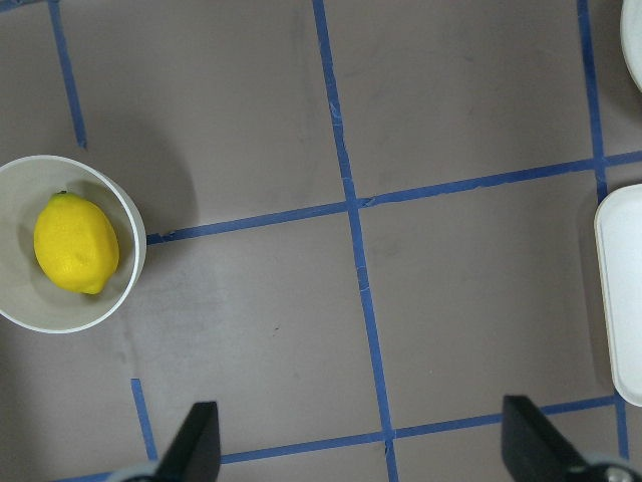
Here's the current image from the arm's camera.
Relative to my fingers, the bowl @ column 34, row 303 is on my left.
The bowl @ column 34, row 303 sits 16.4 in from the camera.
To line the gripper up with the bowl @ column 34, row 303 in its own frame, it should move 10.7 in to the left and 1.1 in down.
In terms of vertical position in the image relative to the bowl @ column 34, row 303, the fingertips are further down.
